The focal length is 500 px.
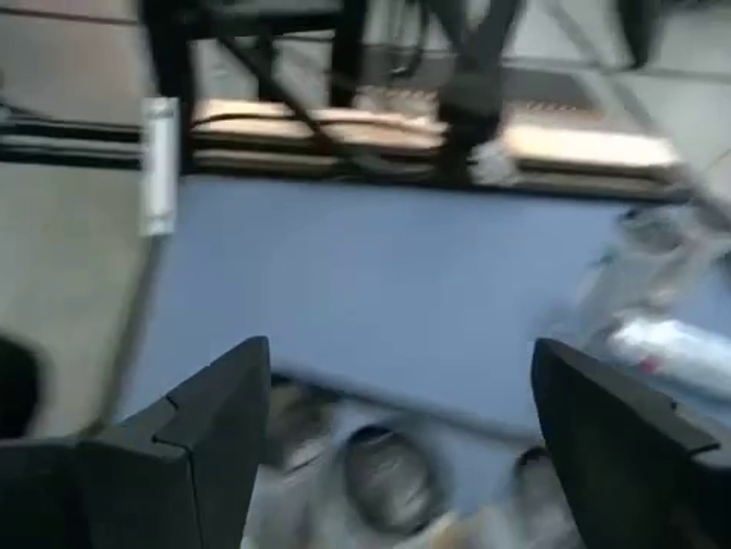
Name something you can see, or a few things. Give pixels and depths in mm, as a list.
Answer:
- blue worktop (401, 305): 546 mm

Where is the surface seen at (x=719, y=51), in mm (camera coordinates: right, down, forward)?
(2489, -1569, 3435)

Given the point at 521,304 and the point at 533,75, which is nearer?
the point at 521,304

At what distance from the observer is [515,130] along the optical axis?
793 mm

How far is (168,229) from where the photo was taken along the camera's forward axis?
0.57m

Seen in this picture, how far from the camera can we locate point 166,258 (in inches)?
21.57

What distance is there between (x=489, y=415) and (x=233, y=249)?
0.33 meters

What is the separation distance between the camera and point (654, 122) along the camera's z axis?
2.73 meters

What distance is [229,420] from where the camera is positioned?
0.249 feet

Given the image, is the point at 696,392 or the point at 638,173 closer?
the point at 696,392

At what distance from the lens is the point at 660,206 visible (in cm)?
72.5

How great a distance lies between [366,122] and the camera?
0.72 m

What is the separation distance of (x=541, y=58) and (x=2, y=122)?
3152 millimetres

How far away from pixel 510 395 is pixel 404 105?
48.7cm

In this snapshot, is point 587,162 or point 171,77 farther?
point 587,162

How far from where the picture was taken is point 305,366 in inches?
18.96

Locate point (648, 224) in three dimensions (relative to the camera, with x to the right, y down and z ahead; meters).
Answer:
(0.257, -0.045, 0.447)

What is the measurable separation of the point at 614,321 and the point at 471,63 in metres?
0.34
